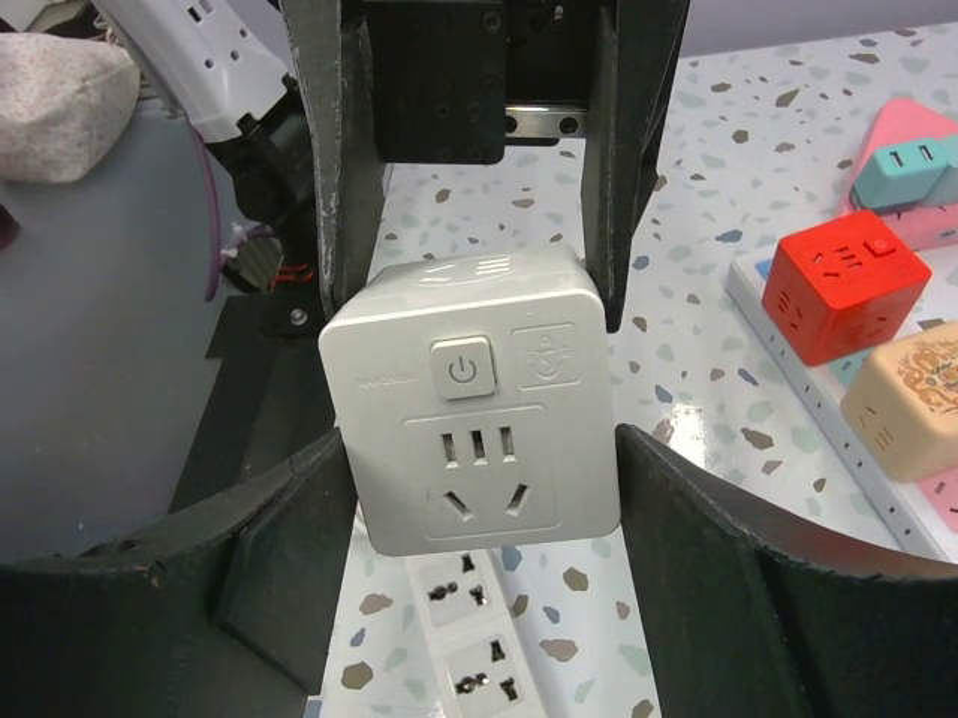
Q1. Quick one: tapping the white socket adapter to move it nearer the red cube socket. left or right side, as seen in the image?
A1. Left.

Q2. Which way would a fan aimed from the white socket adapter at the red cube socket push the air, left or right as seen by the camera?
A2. Right.

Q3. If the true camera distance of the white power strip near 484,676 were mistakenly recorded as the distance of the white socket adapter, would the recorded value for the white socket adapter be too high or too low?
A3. Too high.

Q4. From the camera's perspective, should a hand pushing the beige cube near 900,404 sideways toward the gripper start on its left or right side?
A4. Right.

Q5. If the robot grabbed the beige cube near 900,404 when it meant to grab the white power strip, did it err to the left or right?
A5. Right.

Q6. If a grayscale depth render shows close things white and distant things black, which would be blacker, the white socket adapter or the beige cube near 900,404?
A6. The beige cube.

